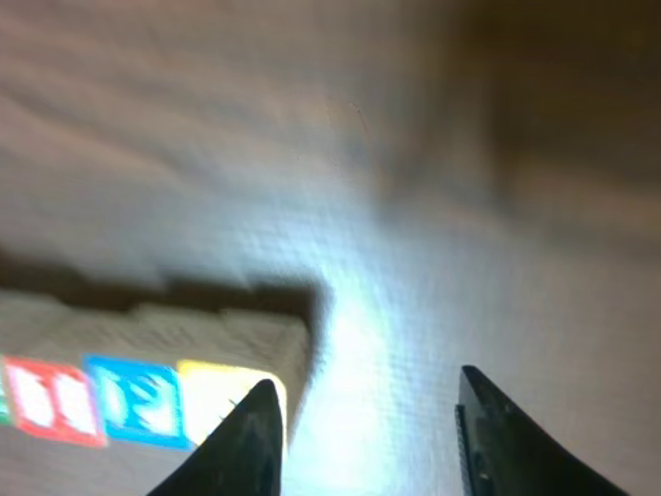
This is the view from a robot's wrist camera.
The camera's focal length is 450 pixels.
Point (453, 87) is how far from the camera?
0.115 metres.
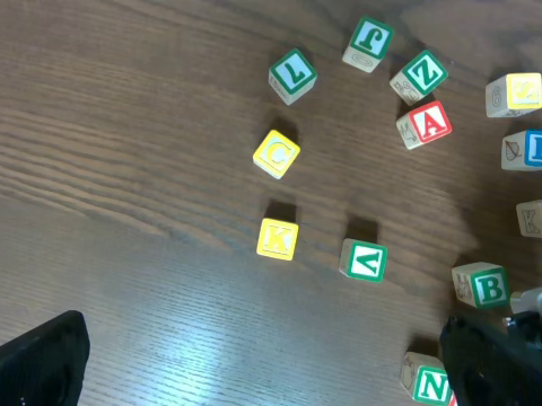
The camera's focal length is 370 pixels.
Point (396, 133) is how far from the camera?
0.339 metres.
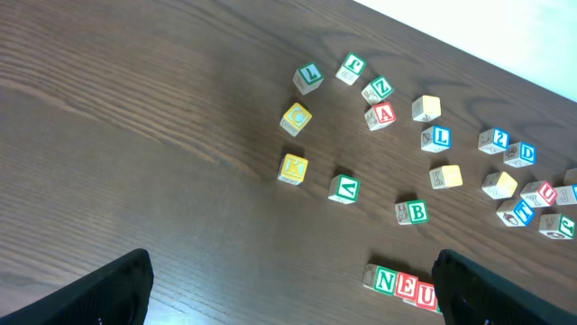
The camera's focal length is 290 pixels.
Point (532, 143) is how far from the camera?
0.515 metres.
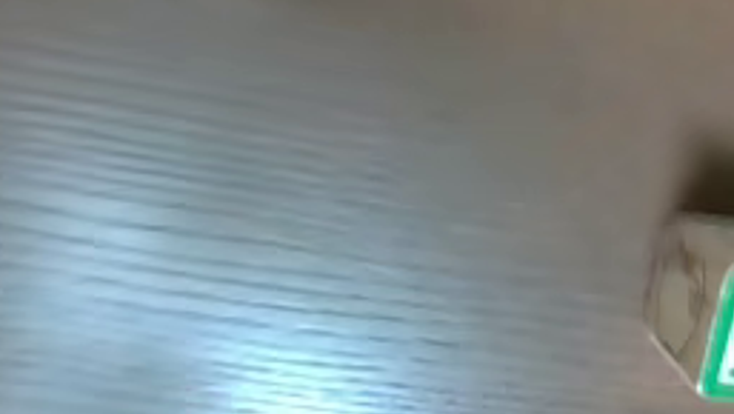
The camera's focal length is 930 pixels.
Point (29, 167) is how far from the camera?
0.196 metres.
